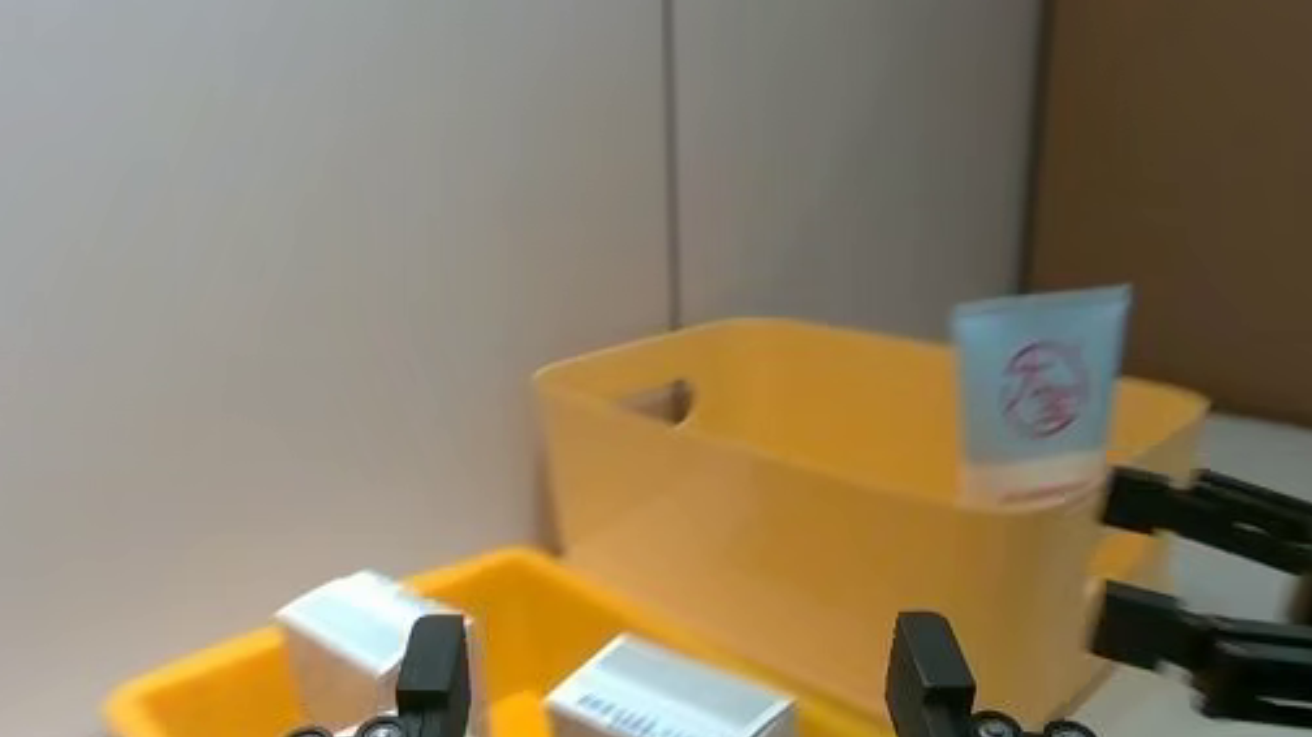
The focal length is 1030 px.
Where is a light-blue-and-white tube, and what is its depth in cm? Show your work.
Location: (1039, 358)
Edge pixels: (959, 401), (1113, 393)
Apparent size = √((1113 − 959)² + (401 − 393)²) = 154 px
Real size ≈ 5.9 cm
Distance = focal length × real size ÷ apparent size = 1030 × 5.9 ÷ 154 = 39.5 cm
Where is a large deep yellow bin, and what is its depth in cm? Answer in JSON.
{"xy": [756, 470], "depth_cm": 43.5}
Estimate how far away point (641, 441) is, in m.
0.484
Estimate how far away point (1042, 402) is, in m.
0.414
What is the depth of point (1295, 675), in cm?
23.4
